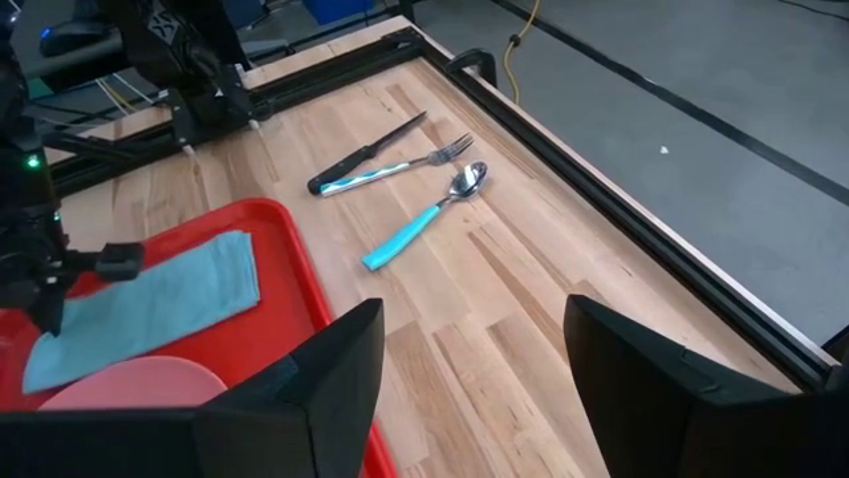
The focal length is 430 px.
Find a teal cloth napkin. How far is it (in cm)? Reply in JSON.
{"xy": [193, 291], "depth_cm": 47.8}
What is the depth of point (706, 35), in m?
2.272
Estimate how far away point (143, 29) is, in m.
0.549
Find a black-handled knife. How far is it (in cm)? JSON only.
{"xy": [334, 173], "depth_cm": 57.6}
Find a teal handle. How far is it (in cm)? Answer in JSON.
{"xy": [393, 246], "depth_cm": 47.5}
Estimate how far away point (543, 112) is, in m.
2.033
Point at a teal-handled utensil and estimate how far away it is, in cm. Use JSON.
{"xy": [467, 181], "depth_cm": 52.5}
